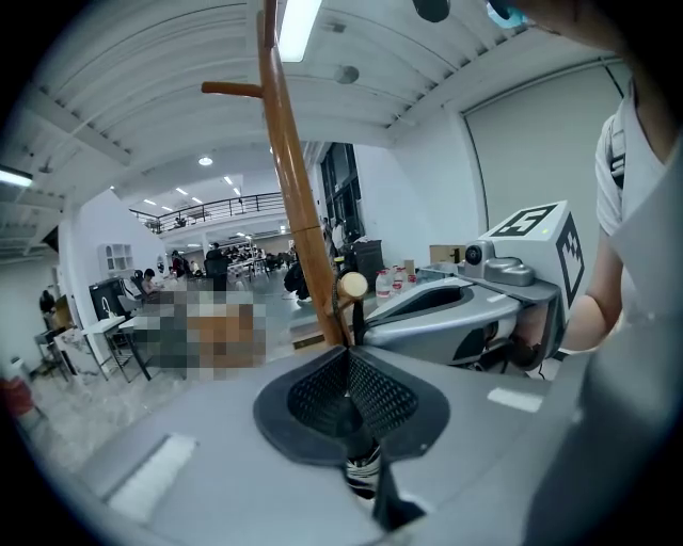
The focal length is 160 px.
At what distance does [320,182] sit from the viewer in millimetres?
5988

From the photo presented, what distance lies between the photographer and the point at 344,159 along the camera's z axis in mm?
4167

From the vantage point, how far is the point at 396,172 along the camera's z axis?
2293 mm

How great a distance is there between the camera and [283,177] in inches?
5.80

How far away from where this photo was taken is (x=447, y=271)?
55.14 inches

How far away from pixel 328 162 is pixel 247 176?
11.587ft

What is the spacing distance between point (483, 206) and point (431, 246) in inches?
32.34

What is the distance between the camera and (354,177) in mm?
3852

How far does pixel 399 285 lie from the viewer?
1.85m

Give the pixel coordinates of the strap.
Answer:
(344,321)

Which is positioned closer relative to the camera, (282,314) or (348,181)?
(282,314)

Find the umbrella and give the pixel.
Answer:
[363, 468]

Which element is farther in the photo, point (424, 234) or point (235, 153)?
point (235, 153)

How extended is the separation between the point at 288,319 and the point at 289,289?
63.2cm

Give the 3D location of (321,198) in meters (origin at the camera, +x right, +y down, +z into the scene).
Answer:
(-0.909, -2.793, 6.125)

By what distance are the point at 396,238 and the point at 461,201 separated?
4.257 ft

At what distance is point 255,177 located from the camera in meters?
5.80

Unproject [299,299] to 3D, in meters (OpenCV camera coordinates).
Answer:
(-0.823, 0.561, 2.851)
